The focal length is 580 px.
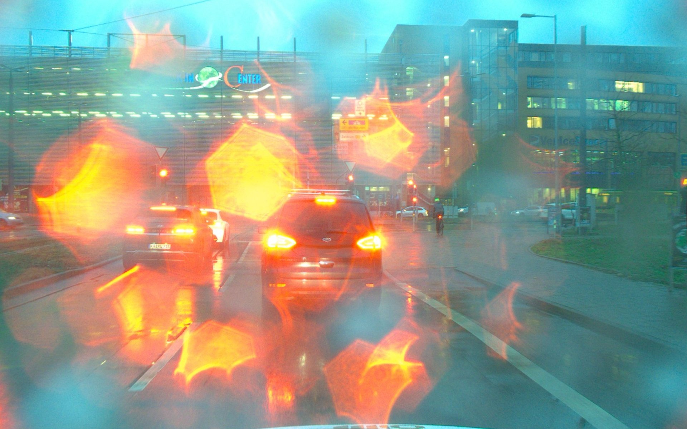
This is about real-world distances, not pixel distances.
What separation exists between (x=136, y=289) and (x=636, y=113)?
11.1m

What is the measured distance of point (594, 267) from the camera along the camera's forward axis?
42.4 feet

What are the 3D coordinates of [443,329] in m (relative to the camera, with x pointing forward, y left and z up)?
(7.71, -1.26, -1.51)

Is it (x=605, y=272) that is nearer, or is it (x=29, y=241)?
(x=605, y=272)

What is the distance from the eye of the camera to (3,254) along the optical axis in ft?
58.3

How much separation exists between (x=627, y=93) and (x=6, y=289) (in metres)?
10.5

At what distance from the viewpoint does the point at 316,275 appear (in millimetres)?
8092

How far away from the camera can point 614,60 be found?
8519 millimetres

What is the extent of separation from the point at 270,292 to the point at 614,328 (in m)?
4.58

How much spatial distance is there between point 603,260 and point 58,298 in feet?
39.6

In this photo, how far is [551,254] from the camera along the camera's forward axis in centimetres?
1589

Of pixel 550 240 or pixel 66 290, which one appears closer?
pixel 66 290

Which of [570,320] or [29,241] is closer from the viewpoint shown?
[570,320]

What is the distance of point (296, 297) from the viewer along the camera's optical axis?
805 cm

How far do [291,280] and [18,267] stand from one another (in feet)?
29.2

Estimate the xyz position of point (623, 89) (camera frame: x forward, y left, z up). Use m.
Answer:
(8.51, -4.04, 1.71)

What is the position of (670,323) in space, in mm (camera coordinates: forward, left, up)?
(7483, -4163, -1388)

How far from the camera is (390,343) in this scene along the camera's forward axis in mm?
8023

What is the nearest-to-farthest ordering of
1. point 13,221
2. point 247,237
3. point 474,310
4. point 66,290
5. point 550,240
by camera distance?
point 247,237 → point 474,310 → point 66,290 → point 550,240 → point 13,221

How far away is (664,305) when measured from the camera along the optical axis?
8.48m

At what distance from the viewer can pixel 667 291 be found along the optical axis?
32.3 ft

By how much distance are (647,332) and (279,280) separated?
4.71 metres

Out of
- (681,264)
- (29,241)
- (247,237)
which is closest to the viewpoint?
(247,237)
